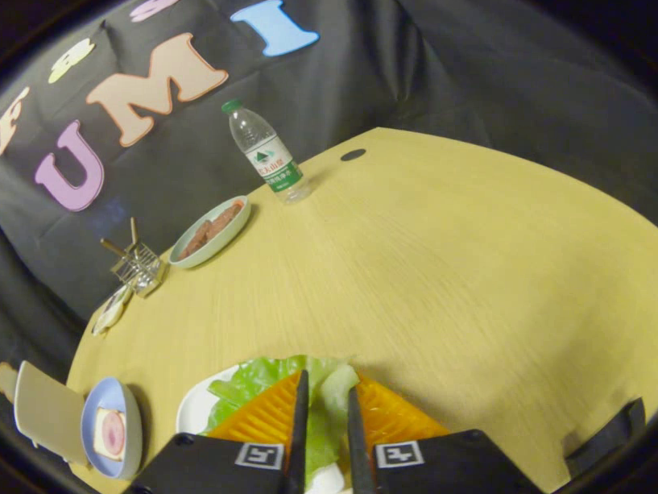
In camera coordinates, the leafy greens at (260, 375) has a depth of 159 mm.
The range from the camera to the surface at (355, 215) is 339 mm.
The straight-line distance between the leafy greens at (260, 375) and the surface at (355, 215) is 247 mm.
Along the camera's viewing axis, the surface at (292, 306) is 250 mm out.
